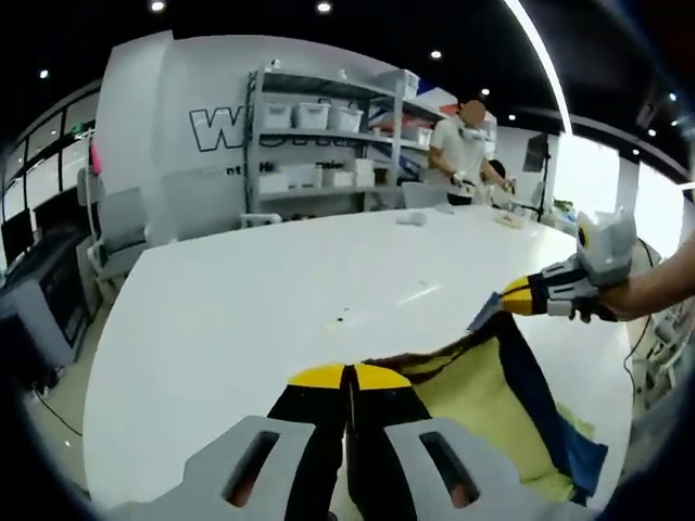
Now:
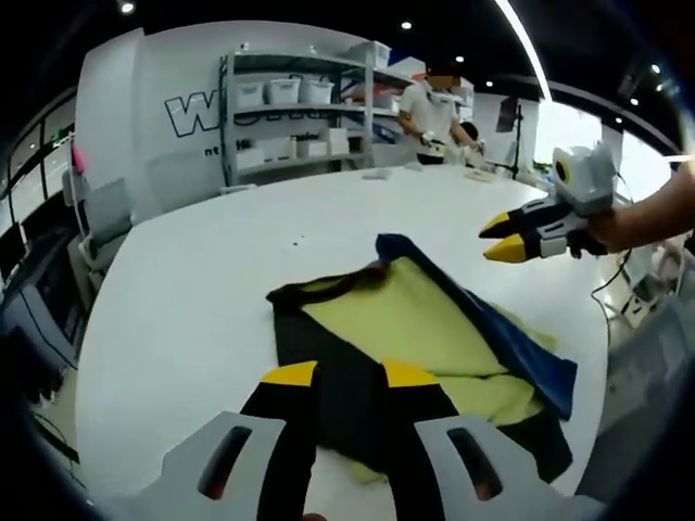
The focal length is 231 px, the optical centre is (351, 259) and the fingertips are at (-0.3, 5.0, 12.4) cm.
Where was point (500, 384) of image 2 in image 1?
[547, 481]
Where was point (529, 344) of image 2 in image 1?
[574, 435]
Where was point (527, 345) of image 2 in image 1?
[573, 438]
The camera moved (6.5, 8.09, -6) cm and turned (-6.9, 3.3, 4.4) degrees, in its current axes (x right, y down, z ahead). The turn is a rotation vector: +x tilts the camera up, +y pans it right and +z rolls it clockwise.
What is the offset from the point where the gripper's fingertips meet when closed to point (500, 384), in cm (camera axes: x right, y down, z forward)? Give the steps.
Same point in image 1: (547, 481)
Lens distortion: too large to triangulate
Depth by eye ≈ 17.2 cm
Right of the camera ≈ 15.0 cm
Down from the camera ≈ 12.6 cm
Offset = (right, down, depth) − fingertips = (15.0, 12.6, 17.2) − (-0.3, 5.0, 12.4) = (15.3, 7.6, 4.8) cm
Between the fingers? no
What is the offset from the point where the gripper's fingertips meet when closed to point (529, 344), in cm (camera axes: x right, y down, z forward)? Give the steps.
Same point in image 1: (574, 435)
Lens distortion: too large to triangulate
Depth by eye ≈ 21.2 cm
Right of the camera ≈ 22.4 cm
Down from the camera ≈ 10.7 cm
Offset = (right, down, depth) − fingertips = (22.4, 10.7, 21.2) − (-0.3, 5.0, 12.4) = (22.7, 5.7, 8.8) cm
Between the fingers? no
